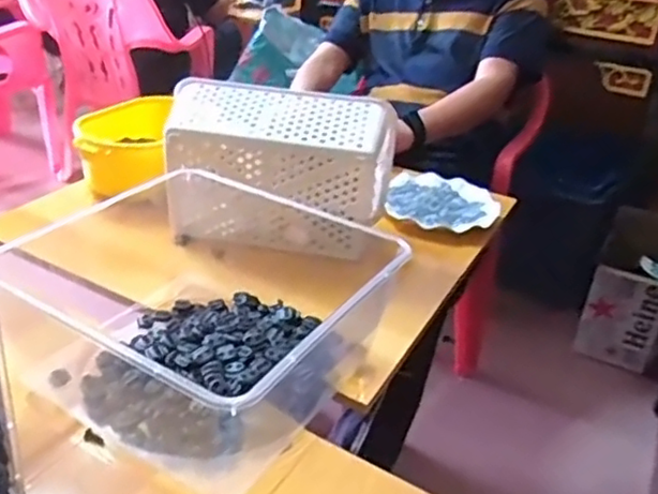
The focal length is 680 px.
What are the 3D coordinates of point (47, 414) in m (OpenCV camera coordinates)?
(-0.267, 0.159, 0.631)

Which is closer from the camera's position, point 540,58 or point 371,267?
point 371,267

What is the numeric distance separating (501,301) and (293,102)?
0.968 m

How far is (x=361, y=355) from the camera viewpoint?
735mm

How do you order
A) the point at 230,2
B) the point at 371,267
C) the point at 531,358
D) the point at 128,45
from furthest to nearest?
the point at 230,2 → the point at 128,45 → the point at 531,358 → the point at 371,267

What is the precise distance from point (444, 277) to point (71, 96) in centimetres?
164.6

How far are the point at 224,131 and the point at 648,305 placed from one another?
112.9 cm

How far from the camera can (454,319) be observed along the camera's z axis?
1578mm

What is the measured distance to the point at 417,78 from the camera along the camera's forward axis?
148.1cm

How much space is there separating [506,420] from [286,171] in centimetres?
89.9

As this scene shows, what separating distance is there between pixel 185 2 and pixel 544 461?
173.1 centimetres

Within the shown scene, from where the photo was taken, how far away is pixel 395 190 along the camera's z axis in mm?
1073

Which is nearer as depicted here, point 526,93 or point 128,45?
point 526,93

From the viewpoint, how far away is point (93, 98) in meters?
2.035

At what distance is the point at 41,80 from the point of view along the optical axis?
2.157 m

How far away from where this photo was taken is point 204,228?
0.901 metres

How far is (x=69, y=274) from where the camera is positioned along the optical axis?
82.5cm

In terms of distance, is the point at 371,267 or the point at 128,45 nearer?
the point at 371,267

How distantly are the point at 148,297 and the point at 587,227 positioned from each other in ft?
4.449

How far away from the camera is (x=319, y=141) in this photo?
2.712 ft

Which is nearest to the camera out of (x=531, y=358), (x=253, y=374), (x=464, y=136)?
(x=253, y=374)

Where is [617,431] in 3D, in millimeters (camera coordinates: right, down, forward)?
(582, 372, 1453)

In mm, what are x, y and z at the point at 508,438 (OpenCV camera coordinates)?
(373, 401, 1483)
